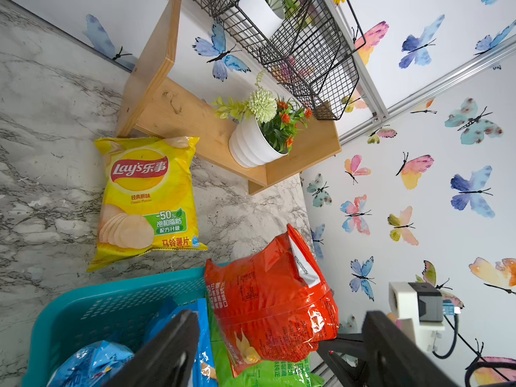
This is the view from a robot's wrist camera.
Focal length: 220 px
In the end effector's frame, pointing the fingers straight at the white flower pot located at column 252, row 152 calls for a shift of 6 cm to the left and 5 cm down.
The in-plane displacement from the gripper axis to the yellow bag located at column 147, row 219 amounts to 20 cm to the left and 9 cm down.
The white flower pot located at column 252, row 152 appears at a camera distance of 50 cm.
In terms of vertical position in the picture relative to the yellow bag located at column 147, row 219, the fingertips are further down.
